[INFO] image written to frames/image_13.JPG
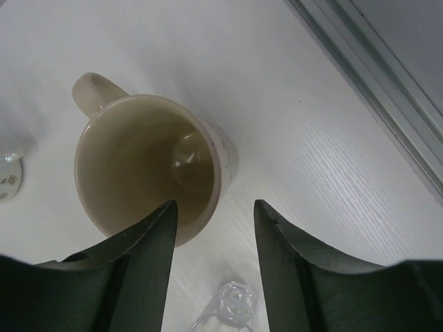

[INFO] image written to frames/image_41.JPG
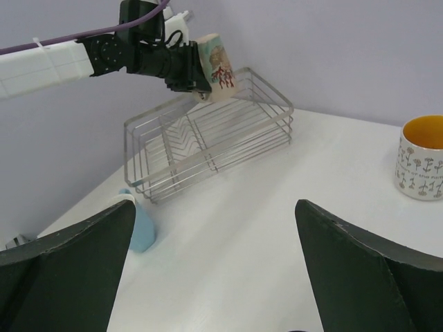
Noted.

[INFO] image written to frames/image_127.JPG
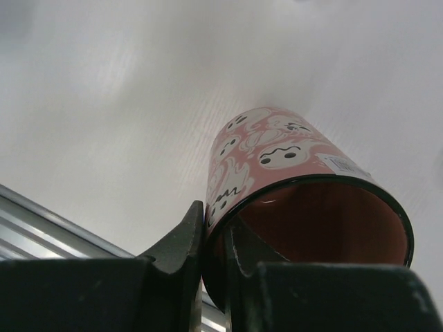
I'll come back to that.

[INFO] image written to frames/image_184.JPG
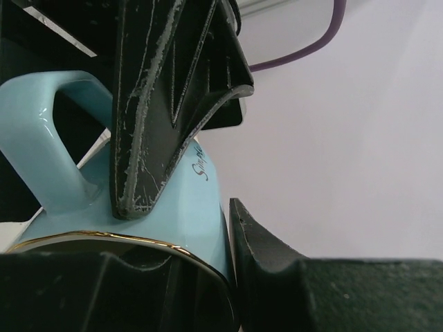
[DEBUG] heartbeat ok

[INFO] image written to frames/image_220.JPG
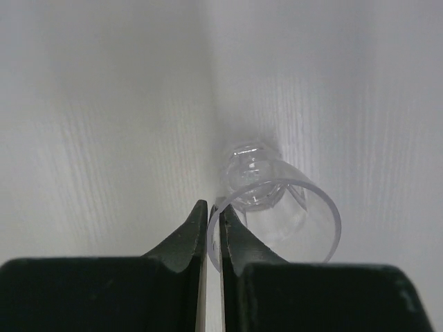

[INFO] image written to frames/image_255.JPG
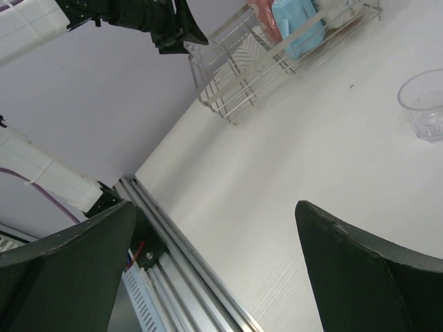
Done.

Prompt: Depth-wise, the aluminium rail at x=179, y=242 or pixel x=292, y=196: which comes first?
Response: Pixel x=292, y=196.

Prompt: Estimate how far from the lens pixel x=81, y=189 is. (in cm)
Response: 49.2 cm.

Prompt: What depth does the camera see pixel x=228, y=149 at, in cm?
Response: 59.9 cm.

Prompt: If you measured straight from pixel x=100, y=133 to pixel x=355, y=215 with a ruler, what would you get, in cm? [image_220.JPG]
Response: 19.7 cm.

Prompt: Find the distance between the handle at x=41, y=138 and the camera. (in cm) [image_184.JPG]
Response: 6.8 cm.

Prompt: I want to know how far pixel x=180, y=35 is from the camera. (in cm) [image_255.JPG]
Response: 53.8 cm.

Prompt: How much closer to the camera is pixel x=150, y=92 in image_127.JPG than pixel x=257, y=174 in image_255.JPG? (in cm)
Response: 22.6 cm.

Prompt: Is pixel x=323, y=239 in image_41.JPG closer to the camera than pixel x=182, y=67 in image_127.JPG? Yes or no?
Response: Yes.

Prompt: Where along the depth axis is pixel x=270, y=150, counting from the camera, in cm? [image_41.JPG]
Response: 67.4 cm.

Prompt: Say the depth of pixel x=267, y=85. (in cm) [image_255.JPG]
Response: 64.4 cm.

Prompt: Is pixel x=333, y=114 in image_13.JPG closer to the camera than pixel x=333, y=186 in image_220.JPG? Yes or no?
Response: No.

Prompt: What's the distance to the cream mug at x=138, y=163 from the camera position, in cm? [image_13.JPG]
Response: 21.8 cm.

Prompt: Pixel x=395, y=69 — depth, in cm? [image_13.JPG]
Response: 25.2 cm.

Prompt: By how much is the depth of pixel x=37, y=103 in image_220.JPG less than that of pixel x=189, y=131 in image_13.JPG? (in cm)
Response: 9.6 cm.

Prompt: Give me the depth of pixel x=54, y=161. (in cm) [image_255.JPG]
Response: 45.7 cm.

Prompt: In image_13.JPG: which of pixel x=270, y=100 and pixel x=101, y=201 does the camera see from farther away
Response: Pixel x=270, y=100.

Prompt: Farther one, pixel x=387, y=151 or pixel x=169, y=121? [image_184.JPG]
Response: Pixel x=387, y=151.

